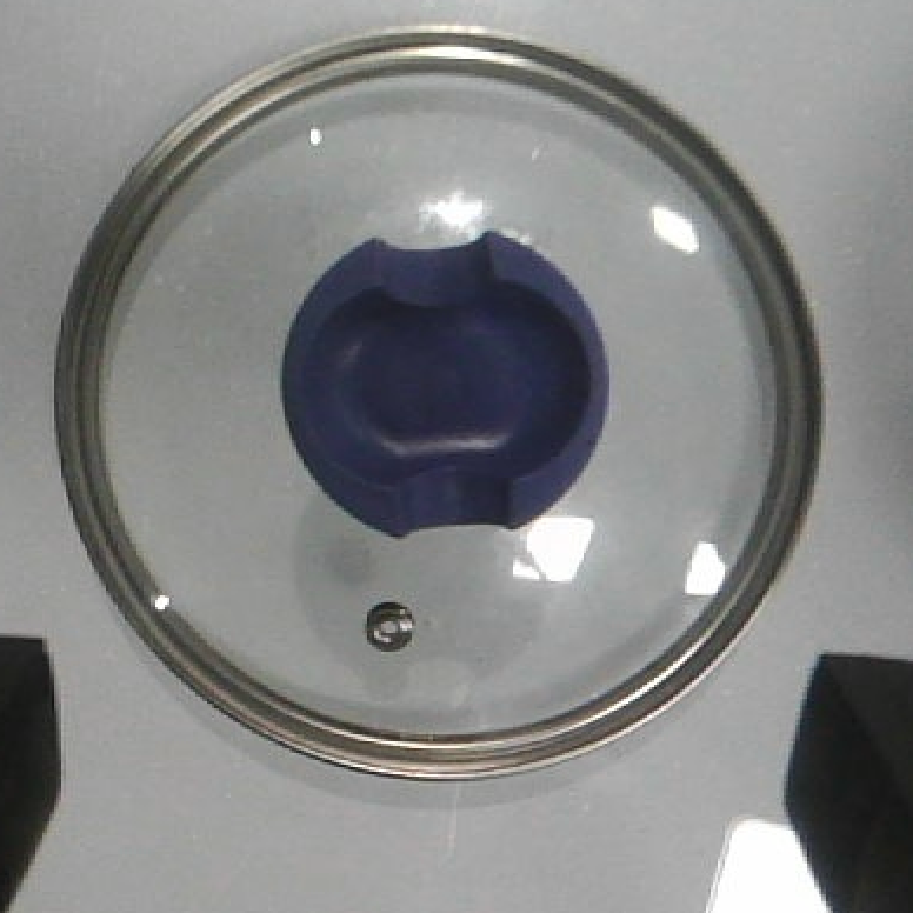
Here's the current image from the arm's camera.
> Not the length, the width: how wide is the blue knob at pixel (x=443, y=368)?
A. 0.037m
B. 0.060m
B.
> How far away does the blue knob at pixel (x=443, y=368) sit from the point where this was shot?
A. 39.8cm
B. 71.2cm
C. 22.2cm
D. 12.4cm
C.
